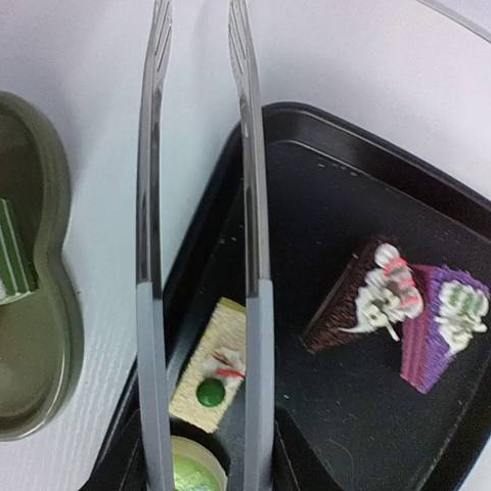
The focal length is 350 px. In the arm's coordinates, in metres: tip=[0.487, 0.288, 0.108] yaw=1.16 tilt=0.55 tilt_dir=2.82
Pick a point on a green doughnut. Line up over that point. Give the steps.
Green doughnut: pixel (196, 473)
Spot straight below the gripper: (218, 367)
Gap right in the picture ≈ -0.012 m
Gap up in the picture ≈ -0.067 m
Picture right, in the arm's axes = (cos(yaw), sin(yaw)) = (cos(1.16), sin(1.16)) = (0.399, 0.917)
Picture up, in the arm's axes = (-sin(yaw), cos(yaw)) = (-0.917, 0.399)
Move = gap right × picture right + gap up × picture up = -0.012 × (0.399, 0.917) + (-0.067) × (-0.917, 0.399) = (0.057, -0.038) m
Goal = tip + move = (0.487, 0.288) + (0.057, -0.038) = (0.544, 0.250) m
Distance to move = √(0.057² + (-0.038)²) = 0.069 m
Lined up before the move (within 0.02 m)? 0.069 ≥ 0.02, so no
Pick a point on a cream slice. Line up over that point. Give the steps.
Cream slice: pixel (209, 373)
Spot straight below the gripper: (218, 367)
Gap right in the picture ≈ -0.004 m
Gap up in the picture ≈ -0.004 m
Picture right, in the arm's axes = (cos(yaw), sin(yaw)) = (cos(1.16), sin(1.16)) = (0.399, 0.917)
Picture up, in the arm's axes = (-sin(yaw), cos(yaw)) = (-0.917, 0.399)
Move = gap right × picture right + gap up × picture up = -0.004 × (0.399, 0.917) + (-0.004) × (-0.917, 0.399) = (0.002, -0.005) m
Goal = tip + move = (0.487, 0.288) + (0.002, -0.005) = (0.489, 0.283) m
Distance to move = √(0.002² + (-0.005)²) = 0.005 m
Lined up before the move (within 0.02 m)? 0.005 < 0.02, so yes
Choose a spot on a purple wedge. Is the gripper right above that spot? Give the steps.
Purple wedge: pixel (440, 330)
Spot straight below the gripper: (218, 367)
Gap right in the picture ≈ 0.121 m
Gap up in the picture ≈ 0.010 m
Picture right, in the arm's axes = (cos(yaw), sin(yaw)) = (cos(1.16), sin(1.16)) = (0.399, 0.917)
Picture up, in the arm's axes = (-sin(yaw), cos(yaw)) = (-0.917, 0.399)
Move = gap right × picture right + gap up × picture up = 0.121 × (0.399, 0.917) + 0.010 × (-0.917, 0.399) = (0.039, 0.115) m
Goal = tip + move = (0.487, 0.288) + (0.039, 0.115) = (0.526, 0.403) m
Distance to move = √(0.039² + 0.115²) = 0.121 m
Lined up (within 0.02 m)? 0.121 ≥ 0.02, so no
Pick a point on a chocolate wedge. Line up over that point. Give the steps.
Chocolate wedge: pixel (362, 299)
Spot straight below the gripper: (218, 367)
Gap right in the picture ≈ 0.073 m
Gap up in the picture ≈ 0.031 m
Picture right, in the arm's axes = (cos(yaw), sin(yaw)) = (cos(1.16), sin(1.16)) = (0.399, 0.917)
Picture up, in the arm's axes = (-sin(yaw), cos(yaw)) = (-0.917, 0.399)
Move = gap right × picture right + gap up × picture up = 0.073 × (0.399, 0.917) + 0.031 × (-0.917, 0.399) = (0.001, 0.079) m
Goal = tip + move = (0.487, 0.288) + (0.001, 0.079) = (0.488, 0.367) m
Distance to move = √(0.001² + 0.079²) = 0.079 m
Lined up before the move (within 0.02 m)? 0.079 ≥ 0.02, so no
